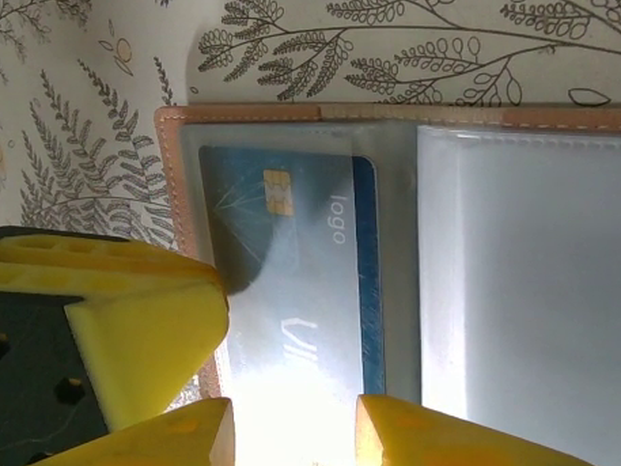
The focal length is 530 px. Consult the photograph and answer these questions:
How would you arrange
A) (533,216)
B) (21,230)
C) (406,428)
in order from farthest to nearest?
(21,230)
(533,216)
(406,428)

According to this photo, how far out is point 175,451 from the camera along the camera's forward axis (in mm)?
71

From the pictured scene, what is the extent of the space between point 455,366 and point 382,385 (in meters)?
0.021

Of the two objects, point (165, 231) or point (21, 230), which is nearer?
point (21, 230)

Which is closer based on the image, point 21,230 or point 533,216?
point 533,216

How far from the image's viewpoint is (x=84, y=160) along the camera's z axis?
0.200 meters

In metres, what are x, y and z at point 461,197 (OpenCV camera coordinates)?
(0.029, -0.007, 0.103)

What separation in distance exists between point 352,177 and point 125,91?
96 mm

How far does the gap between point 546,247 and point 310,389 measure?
0.246 ft

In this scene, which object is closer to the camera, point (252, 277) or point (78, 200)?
point (252, 277)

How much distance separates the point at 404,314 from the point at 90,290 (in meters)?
0.070

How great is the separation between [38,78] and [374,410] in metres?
0.189

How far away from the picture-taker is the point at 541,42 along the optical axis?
0.094 meters

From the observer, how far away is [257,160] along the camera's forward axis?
12.8cm

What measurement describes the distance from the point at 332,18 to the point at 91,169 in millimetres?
124

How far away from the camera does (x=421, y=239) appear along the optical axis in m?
0.113

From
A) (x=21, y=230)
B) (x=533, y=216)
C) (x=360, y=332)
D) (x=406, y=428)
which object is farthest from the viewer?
(x=21, y=230)

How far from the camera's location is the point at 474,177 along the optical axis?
0.335ft

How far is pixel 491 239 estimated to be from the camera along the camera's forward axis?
0.338 ft

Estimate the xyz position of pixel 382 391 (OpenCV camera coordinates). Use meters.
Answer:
(0.017, 0.038, 0.130)

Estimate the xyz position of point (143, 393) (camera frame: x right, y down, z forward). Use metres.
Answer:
(-0.037, 0.035, 0.115)

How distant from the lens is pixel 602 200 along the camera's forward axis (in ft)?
0.308

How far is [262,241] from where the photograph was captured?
134 mm
